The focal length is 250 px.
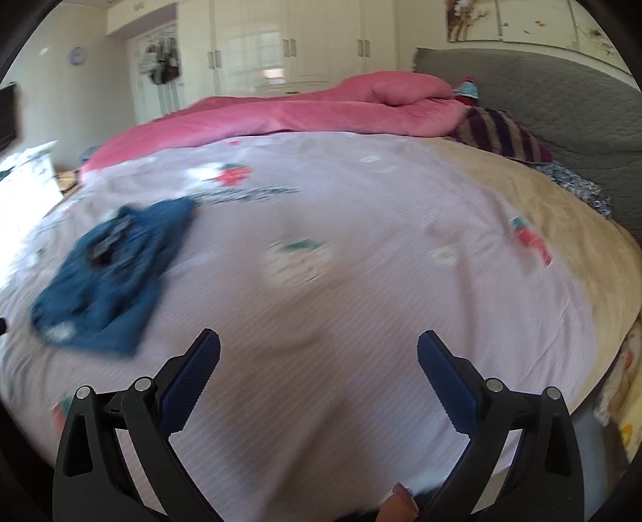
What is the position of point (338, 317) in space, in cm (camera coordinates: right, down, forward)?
(1.2, 3.4, 15.3)

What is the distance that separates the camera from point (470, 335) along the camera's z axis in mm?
133

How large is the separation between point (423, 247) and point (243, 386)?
180 mm

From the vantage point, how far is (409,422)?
0.339ft

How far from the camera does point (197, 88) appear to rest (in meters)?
1.89

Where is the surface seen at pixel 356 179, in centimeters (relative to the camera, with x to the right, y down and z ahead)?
(5.3, -11.9, 32.8)

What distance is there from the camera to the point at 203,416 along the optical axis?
0.349 ft

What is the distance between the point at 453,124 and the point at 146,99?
360.6cm

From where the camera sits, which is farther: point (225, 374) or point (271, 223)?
point (271, 223)

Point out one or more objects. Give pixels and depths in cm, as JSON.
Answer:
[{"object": "rumpled pink quilt", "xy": [305, 112], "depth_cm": 61.4}]

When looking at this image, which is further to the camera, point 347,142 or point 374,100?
point 374,100

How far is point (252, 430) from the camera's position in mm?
103

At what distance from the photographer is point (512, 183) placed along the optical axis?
0.38 metres

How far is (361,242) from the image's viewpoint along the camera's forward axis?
0.711 feet

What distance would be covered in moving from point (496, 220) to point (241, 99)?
63.88 inches

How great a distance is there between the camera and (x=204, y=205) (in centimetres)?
30.6

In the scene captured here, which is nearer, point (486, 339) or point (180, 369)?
point (180, 369)

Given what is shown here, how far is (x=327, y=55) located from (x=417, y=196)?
2.66 metres
